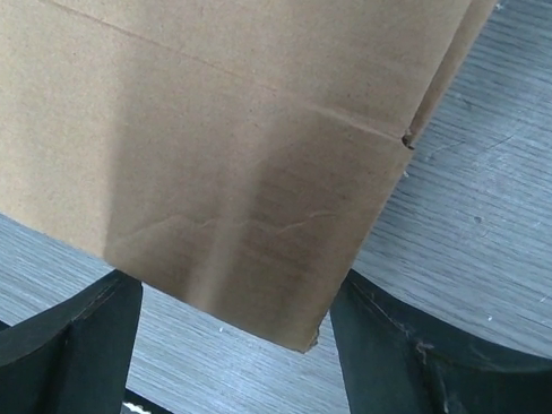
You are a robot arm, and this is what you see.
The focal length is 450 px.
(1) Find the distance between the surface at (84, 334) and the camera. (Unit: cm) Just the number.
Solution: 9.3
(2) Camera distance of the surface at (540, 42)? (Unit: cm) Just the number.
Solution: 14.4
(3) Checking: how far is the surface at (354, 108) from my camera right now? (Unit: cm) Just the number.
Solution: 10.2
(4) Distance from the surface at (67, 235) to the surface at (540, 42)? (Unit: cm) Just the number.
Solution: 15.6
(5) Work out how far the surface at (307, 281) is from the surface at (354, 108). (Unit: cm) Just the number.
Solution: 4.5
